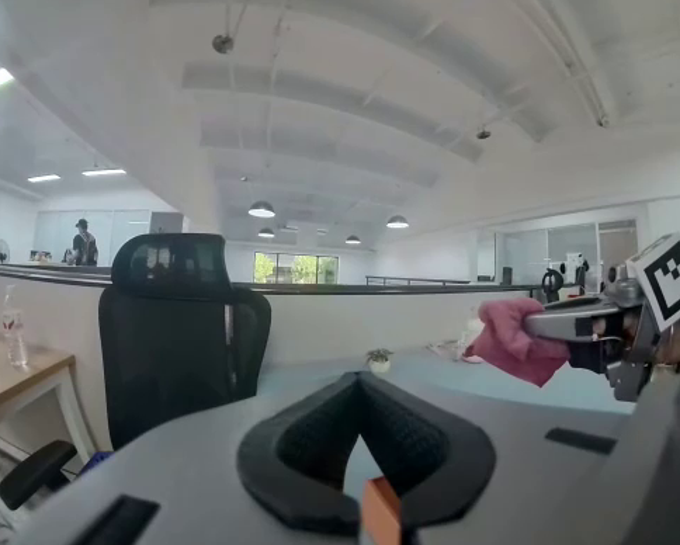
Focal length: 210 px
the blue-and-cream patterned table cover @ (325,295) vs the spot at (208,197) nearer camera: Blue-and-cream patterned table cover not found
direct distance the spot at (450,128)–the spot at (429,207): 2.01 m
